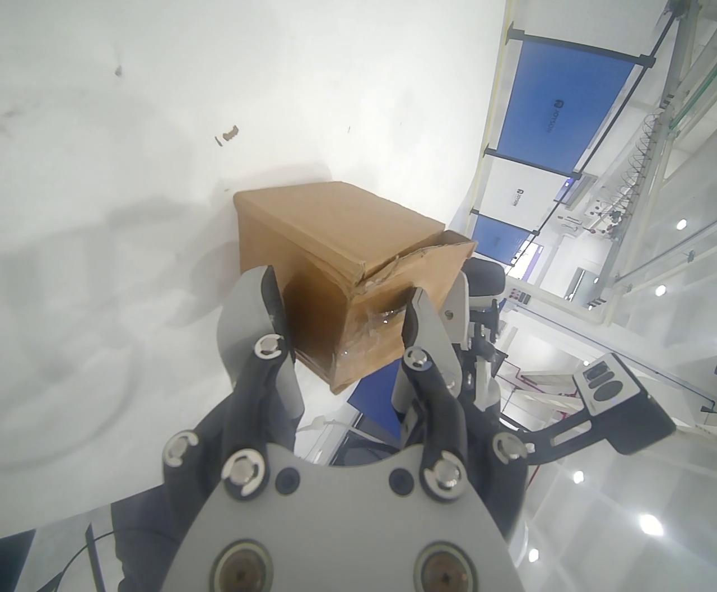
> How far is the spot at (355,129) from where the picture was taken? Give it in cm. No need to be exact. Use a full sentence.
The distance from the camera to the spot at (355,129) is 18 centimeters.
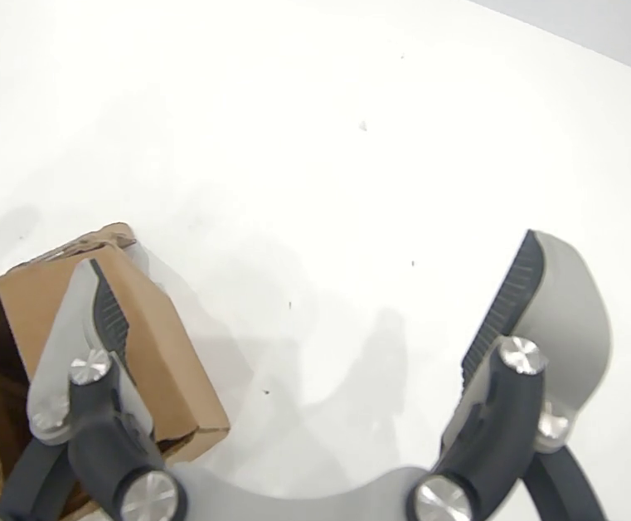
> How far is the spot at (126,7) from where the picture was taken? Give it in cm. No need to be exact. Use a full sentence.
The distance from the camera to the spot at (126,7) is 30 centimeters.
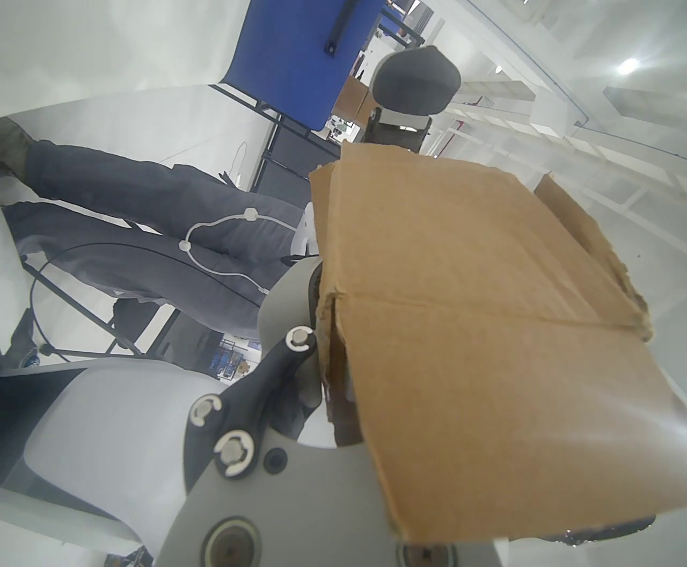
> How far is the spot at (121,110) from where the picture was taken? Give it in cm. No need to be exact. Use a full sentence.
The distance from the camera to the spot at (121,110) is 104 centimeters.
